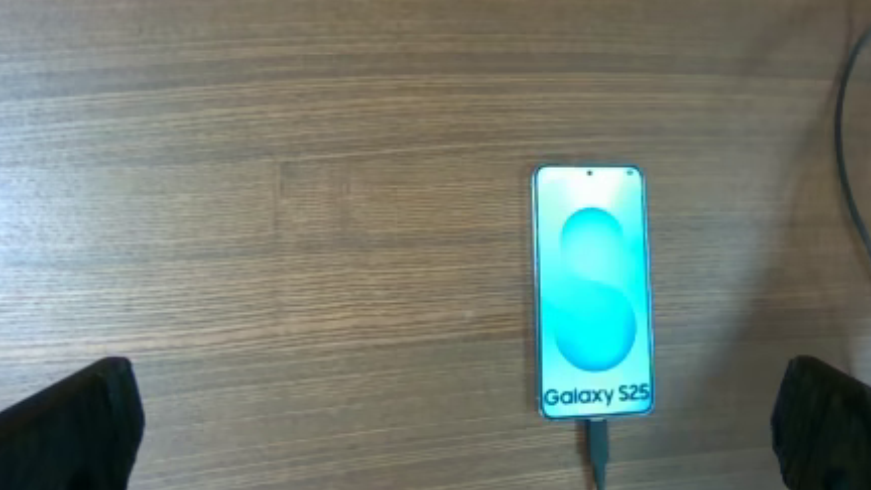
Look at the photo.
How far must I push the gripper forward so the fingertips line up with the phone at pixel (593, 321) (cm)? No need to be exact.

The phone at pixel (593, 321) is 23 cm ahead.

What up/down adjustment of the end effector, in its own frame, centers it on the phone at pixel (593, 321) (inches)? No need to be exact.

You'd move 7 in down.

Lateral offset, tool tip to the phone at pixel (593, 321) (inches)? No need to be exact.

Maybe 3 in right.

